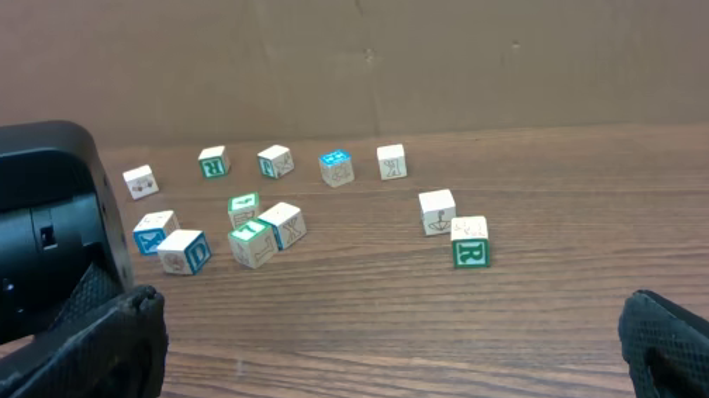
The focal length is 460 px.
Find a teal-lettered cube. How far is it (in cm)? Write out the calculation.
Position in the image: (469, 225)
Endpoints: (471, 217), (471, 267)
Apparent span = 267 - 217 = 50 px
Real span ≈ 4.2 cm
Depth = focal length · real span / apparent span = 460 · 4.2 / 50 = 38.6 cm
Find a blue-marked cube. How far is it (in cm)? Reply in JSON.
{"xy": [156, 224], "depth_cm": 45.6}
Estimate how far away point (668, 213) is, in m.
0.41
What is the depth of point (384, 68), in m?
0.63
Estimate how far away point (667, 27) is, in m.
0.54
